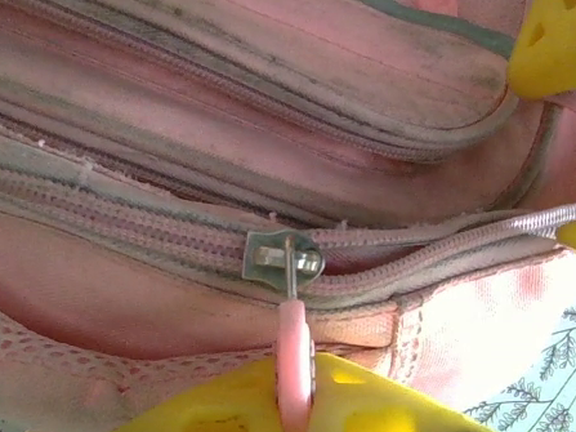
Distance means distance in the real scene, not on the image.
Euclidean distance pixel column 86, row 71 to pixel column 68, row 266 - 0.055 m
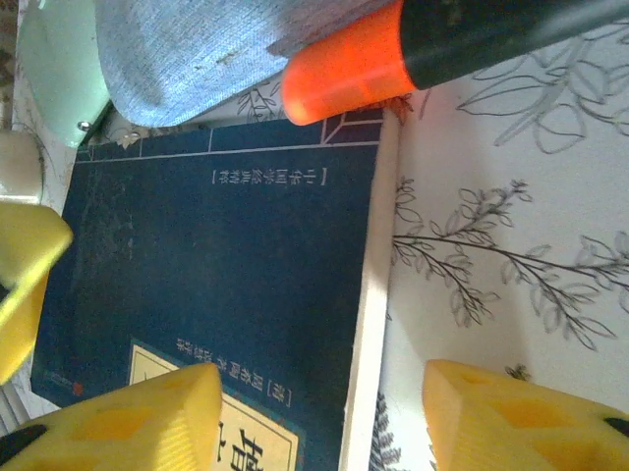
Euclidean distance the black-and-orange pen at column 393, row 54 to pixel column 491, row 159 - 0.032 m
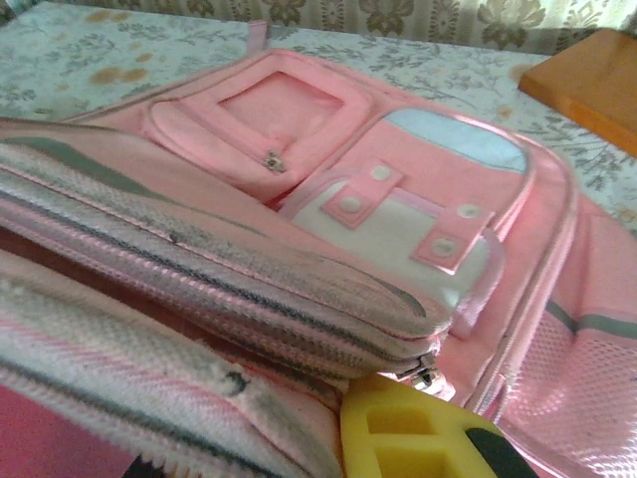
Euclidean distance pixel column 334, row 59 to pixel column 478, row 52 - 0.161 m
